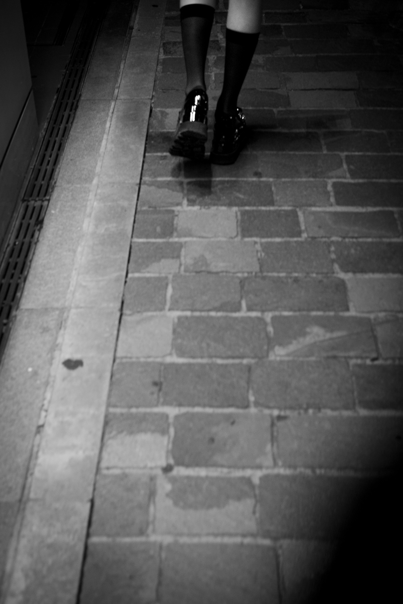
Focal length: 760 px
Query: More than 0.18 m wide: is that true of the black knee-high sock located at x=196, y=41?
Result: No.
Query: For a two-finger grasp, how wide is the shoe sole located at x=190, y=140 (meters)?
Result: 0.10 m.
Query: Can I get the width of the black patent leather shoe located at x=191, y=126 (meters)?
Result: 0.09 m.
